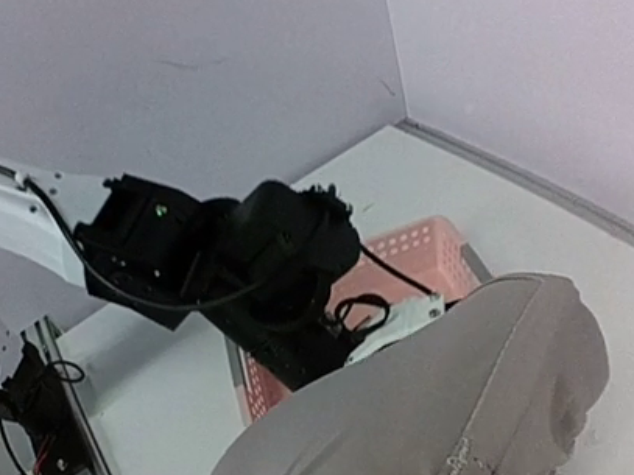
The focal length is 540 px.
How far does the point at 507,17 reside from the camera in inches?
27.38

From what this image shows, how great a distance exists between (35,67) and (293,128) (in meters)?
0.43

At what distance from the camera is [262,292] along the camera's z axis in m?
0.32

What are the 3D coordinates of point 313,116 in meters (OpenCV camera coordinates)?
(-0.004, -0.209, 0.907)

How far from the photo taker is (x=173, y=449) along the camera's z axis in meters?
0.58

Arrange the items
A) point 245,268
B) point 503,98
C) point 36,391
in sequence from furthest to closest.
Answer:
1. point 503,98
2. point 36,391
3. point 245,268

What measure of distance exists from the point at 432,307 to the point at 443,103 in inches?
26.20

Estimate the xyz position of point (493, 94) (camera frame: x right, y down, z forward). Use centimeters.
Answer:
(28.2, -23.0, 80.6)

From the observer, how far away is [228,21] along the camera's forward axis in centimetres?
73.6

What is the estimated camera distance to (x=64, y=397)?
644 millimetres

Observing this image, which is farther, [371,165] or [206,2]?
[371,165]

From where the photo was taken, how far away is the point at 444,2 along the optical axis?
0.78 metres

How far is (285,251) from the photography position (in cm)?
29.2

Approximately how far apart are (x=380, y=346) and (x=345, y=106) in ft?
2.16

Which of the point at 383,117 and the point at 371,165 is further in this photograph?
the point at 383,117

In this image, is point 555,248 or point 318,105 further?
point 318,105

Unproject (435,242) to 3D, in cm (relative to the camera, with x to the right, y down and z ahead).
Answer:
(15.0, 0.5, 66.6)

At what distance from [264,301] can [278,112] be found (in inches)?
22.93

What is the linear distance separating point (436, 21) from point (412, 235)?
0.39 meters

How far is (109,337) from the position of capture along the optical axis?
74.0 cm

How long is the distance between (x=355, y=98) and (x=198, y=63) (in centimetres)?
31.7

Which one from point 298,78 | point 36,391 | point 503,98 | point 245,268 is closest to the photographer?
point 245,268

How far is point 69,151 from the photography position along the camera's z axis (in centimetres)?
67.6
